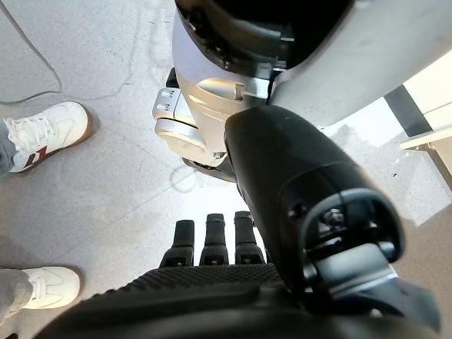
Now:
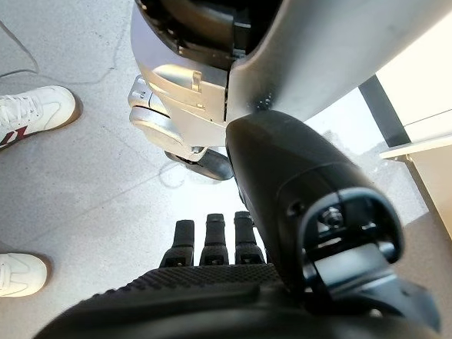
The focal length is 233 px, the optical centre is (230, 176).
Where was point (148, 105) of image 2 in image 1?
[173, 117]
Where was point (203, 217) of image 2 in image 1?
hidden
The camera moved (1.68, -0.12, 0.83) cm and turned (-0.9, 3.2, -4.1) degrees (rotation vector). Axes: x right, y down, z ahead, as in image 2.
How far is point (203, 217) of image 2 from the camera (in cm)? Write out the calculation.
In image 1: hidden, so can't triangulate
Estimated depth ~ 74.1 cm
